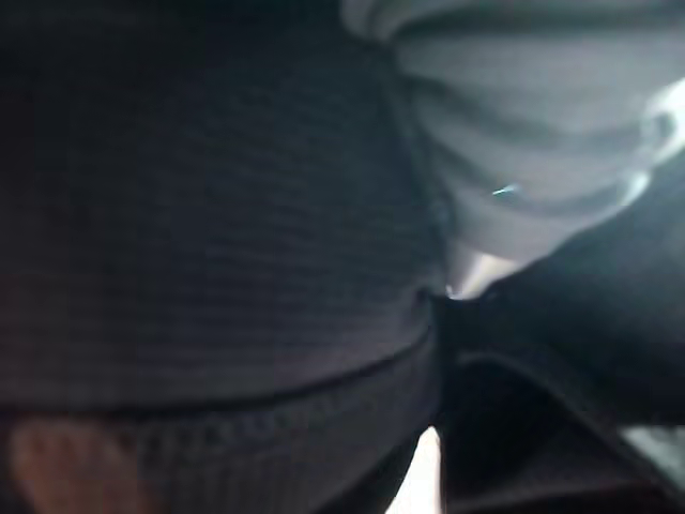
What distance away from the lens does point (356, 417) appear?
2.63 inches

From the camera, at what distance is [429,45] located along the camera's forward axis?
5.0 centimetres

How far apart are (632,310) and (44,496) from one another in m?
0.12

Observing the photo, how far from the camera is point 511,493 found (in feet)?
0.24

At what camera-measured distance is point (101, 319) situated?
0.158 ft

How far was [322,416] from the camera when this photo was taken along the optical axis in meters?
0.06

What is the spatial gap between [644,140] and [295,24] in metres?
0.06

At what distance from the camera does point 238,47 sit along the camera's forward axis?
0.05 m

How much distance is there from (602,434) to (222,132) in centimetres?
8.6

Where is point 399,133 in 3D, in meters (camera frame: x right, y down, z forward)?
(0.009, -0.027, 0.062)

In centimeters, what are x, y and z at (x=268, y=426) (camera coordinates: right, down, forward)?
(-1.5, 2.8, 6.1)

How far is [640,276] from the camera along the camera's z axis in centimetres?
8.8

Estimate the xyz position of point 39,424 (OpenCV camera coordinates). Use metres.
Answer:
(-0.063, 0.030, 0.066)

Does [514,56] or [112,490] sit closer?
[514,56]

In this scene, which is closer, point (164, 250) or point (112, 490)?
point (164, 250)

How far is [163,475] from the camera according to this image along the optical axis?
74 millimetres

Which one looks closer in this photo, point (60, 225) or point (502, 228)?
point (60, 225)

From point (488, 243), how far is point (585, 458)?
0.05 m

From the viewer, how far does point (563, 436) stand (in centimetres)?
6.7

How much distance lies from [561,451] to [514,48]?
0.07m
